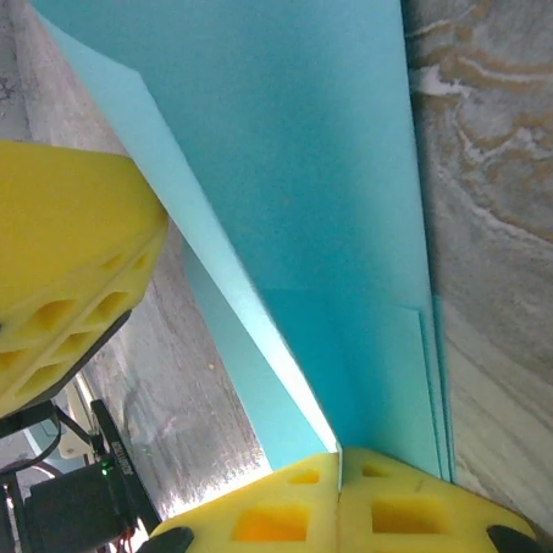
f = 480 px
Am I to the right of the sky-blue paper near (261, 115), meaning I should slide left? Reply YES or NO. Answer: YES
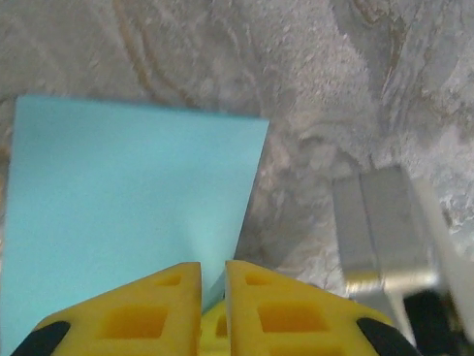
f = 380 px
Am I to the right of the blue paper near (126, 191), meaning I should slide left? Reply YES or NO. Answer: YES
